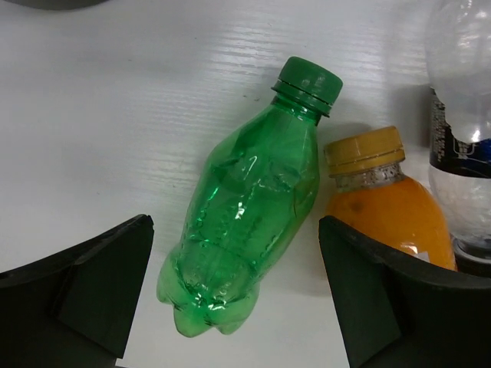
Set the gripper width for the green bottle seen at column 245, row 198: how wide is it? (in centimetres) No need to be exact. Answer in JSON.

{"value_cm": 6}

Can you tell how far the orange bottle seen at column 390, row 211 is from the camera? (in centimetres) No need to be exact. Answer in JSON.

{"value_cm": 14}

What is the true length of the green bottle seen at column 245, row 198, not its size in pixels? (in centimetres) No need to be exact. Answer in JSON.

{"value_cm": 16}

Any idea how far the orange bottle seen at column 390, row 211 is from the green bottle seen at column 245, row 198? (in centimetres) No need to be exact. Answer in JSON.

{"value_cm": 7}

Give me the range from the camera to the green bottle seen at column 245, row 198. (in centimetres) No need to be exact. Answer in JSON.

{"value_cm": 14}

